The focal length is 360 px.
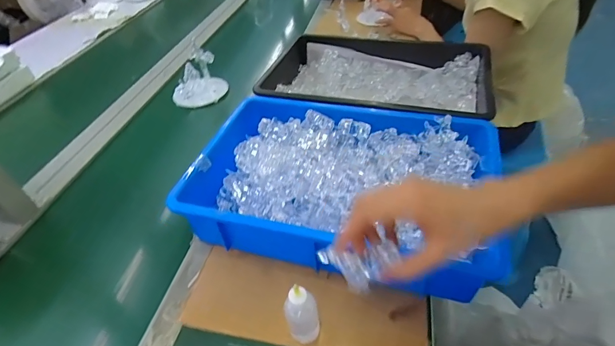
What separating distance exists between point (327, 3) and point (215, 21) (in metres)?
0.604

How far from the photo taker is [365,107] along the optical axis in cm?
59.0

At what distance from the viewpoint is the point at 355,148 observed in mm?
571

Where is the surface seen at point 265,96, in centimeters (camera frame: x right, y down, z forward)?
(-7.4, -13.5, 63.5)

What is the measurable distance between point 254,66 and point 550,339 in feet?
5.748

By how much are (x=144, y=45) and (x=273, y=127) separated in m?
1.369

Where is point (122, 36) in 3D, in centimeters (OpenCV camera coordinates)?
(-81.3, -59.7, 157.5)

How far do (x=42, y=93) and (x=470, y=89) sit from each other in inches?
43.26

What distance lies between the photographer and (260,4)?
169.8 cm

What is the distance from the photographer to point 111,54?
1.561 m

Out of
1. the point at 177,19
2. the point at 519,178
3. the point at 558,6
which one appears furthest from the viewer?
the point at 177,19

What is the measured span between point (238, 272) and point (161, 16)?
1580 millimetres

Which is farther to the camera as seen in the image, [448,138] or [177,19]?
[177,19]

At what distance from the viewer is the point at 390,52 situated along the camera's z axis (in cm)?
78.1

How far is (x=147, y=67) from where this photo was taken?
1.725m

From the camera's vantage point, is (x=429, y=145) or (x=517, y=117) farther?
(x=517, y=117)

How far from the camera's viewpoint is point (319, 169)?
53.2cm

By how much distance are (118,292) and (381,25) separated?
3.293 feet

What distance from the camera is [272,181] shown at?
20.17 inches

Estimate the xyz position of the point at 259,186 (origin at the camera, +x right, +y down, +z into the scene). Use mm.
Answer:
(-69, 19, 510)

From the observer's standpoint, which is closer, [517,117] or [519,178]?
[519,178]

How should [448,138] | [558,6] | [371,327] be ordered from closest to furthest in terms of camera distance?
[371,327], [448,138], [558,6]

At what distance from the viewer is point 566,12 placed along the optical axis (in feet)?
2.334
